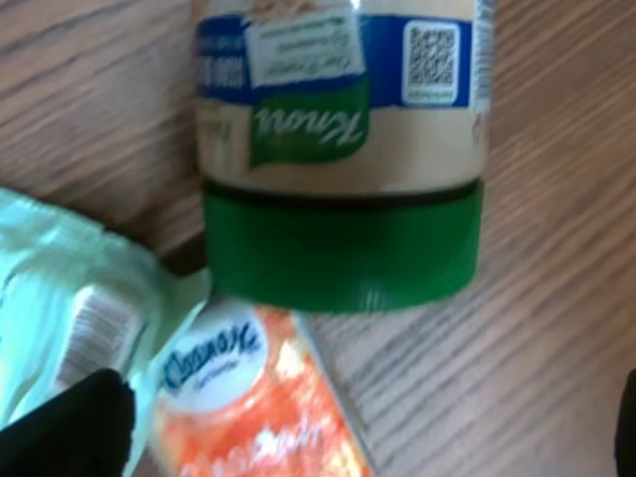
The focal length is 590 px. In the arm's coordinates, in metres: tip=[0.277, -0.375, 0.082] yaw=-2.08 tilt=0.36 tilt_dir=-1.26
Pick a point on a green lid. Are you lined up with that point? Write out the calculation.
Green lid: pixel (318, 257)
Going straight down, the gripper lands at: (291, 251)
Error right in the image ≈ -0.004 m
Error up in the image ≈ 0.019 m
Image right, in the arm's axes = (cos(yaw), sin(yaw)) = (cos(-2.08), sin(-2.08)) = (-0.487, -0.873)
Image up, in the arm's axes = (-sin(yaw), cos(yaw)) = (0.873, -0.487)
Move = error right * image right + error up * image up = -0.004 * (-0.487, -0.873) + 0.019 * (0.873, -0.487) = (0.019, -0.006) m
Goal = tip + move = (0.277, -0.375) + (0.019, -0.006) = (0.296, -0.381) m
Length of the move = sqrt(0.019^2 + (-0.006)^2) = 0.01992 m
Lined up (within 0.02 m)? 0.01992 < 0.02, so yes
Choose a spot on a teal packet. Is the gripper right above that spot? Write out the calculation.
Teal packet: pixel (13, 300)
Going straight down, the gripper lands at: (291, 251)
Error right in the image ≈ -0.071 m
Error up in the image ≈ -0.002 m
Image right, in the arm's axes = (cos(yaw), sin(yaw)) = (cos(-2.08), sin(-2.08)) = (-0.487, -0.873)
Image up, in the arm's axes = (-sin(yaw), cos(yaw)) = (0.873, -0.487)
Move = error right * image right + error up * image up = -0.071 * (-0.487, -0.873) + (-0.002) * (0.873, -0.487) = (0.033, 0.063) m
Goal = tip + move = (0.277, -0.375) + (0.033, 0.063) = (0.310, -0.312) m
Length of the move = sqrt(0.033^2 + 0.063^2) = 0.071 m
Lined up (within 0.02 m)? 0.071 >= 0.02, so no
